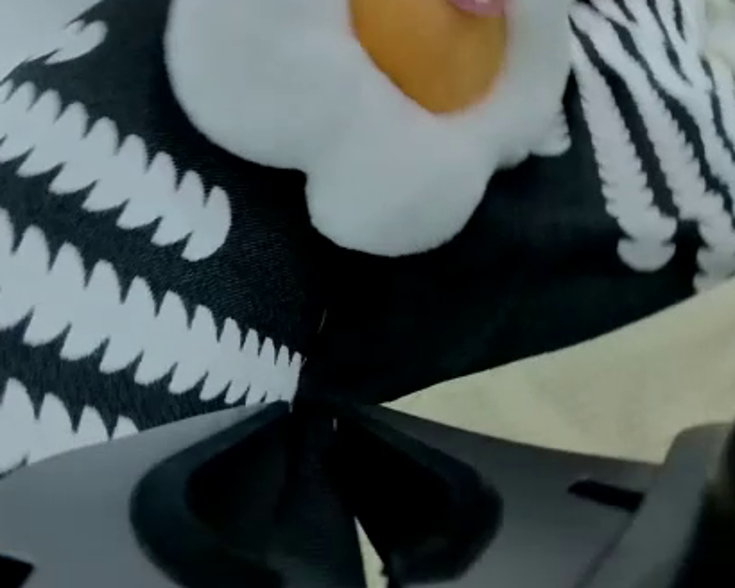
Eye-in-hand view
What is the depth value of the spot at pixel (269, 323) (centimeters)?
17.1 cm.
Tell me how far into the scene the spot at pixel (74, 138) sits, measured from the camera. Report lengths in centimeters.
That's 6.8 cm.
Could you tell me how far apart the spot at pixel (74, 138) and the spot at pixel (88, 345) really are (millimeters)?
Just about 102 mm.
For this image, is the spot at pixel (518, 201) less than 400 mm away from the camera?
Yes.
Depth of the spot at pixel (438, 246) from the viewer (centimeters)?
Maybe 21.2 cm.
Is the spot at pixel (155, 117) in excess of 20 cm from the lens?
No.
